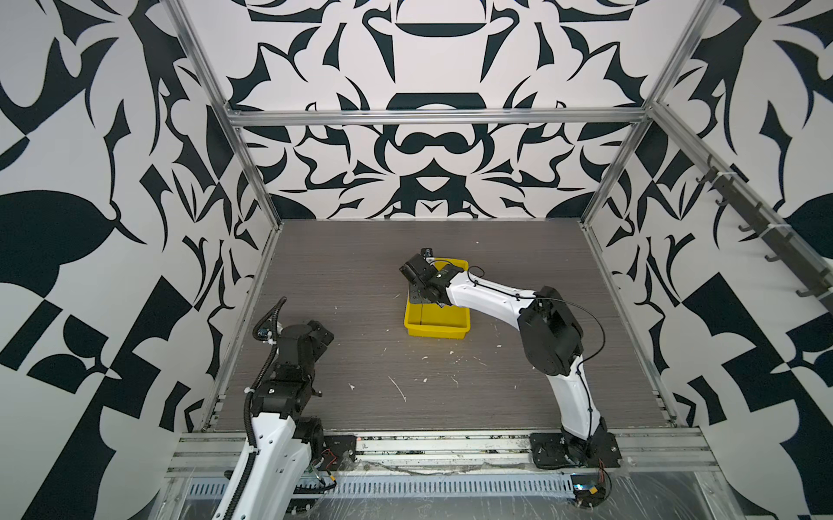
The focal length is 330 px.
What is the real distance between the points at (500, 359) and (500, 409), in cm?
13.0
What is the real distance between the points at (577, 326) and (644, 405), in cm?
45.7
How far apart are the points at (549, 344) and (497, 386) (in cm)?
37.8
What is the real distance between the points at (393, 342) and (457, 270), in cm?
35.1
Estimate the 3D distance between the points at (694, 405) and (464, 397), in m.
0.556
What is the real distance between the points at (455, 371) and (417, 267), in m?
0.325
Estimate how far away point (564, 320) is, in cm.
56.0
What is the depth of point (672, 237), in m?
0.867
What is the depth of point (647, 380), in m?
0.884
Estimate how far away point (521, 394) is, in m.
0.847
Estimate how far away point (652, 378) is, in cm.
91.4
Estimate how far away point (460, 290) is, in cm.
65.6
